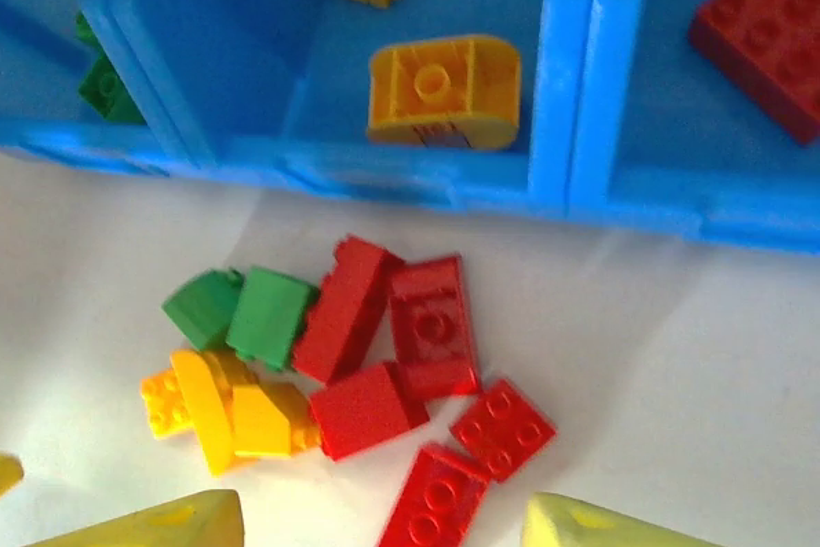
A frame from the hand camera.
what sideways move puts the gripper in line with the small studded plastic bricks at (434, 324)?
1. right 0.9 in
2. left 0.9 in
Answer: 1
how far is the small studded plastic bricks at (434, 324) in front of gripper along the direction its pointing
1. 3.6 in
2. 5.4 in
Answer: 2
